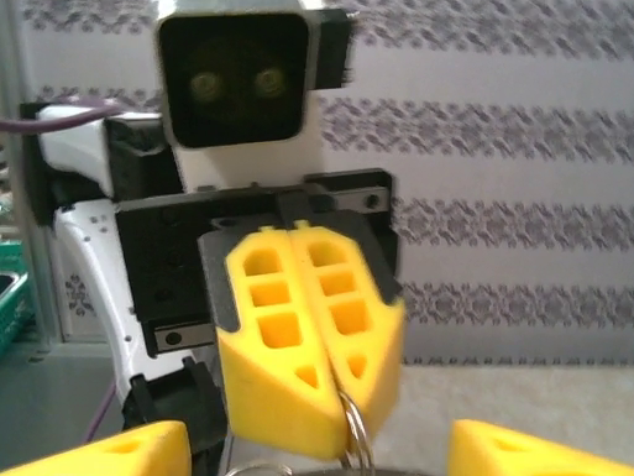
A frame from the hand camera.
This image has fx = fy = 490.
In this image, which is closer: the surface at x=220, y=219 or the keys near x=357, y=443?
The keys near x=357, y=443.
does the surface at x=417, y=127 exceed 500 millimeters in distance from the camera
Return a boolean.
True
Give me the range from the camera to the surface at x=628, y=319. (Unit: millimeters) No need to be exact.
785 millimeters.
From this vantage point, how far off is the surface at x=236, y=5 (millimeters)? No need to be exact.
125 millimeters.
